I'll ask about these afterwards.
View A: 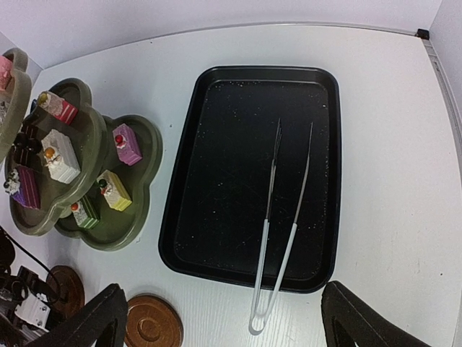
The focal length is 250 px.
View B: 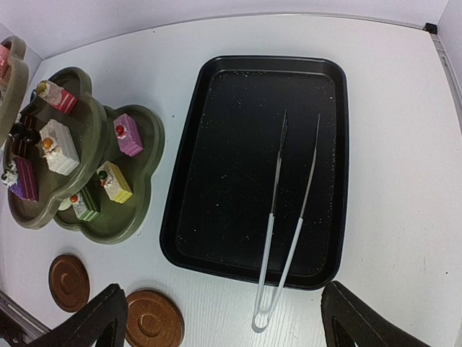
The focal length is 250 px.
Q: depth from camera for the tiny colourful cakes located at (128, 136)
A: 14.7 inches.
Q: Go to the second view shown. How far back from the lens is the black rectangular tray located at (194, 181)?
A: 14.4 inches.
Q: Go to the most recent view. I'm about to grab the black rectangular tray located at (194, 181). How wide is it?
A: 9.4 inches.
